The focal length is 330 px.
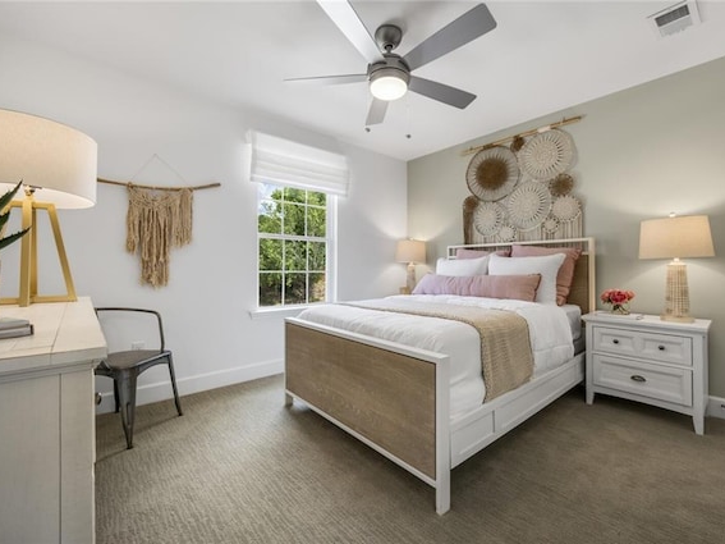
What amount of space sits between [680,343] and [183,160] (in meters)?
3.93

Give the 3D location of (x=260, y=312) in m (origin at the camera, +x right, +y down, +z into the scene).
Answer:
(-0.99, 0.40, 3.30)

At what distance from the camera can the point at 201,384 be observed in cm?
294

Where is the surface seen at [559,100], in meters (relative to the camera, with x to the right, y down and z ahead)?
(1.77, -1.53, 2.94)

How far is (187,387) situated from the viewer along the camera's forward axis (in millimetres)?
2870

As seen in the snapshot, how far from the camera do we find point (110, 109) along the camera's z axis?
258 cm

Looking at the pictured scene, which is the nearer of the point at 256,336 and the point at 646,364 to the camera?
the point at 646,364

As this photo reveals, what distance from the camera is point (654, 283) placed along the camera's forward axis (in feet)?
8.58

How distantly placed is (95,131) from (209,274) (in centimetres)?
131

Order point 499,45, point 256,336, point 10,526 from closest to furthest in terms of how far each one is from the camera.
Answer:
point 10,526 → point 499,45 → point 256,336

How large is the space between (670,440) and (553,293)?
1153mm

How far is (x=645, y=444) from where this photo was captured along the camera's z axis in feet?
6.49

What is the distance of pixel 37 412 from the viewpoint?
0.66 m

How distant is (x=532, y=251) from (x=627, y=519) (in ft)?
6.99

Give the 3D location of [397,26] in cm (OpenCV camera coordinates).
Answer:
(21, -150, 204)

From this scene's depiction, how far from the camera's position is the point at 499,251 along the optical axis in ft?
11.3

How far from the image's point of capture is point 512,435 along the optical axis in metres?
2.11

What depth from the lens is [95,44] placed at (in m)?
2.32

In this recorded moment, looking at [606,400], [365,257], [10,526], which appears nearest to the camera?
[10,526]

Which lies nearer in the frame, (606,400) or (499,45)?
(499,45)

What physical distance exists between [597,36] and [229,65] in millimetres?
2540

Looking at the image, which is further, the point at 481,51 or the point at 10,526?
the point at 481,51

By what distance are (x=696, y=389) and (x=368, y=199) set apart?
340cm
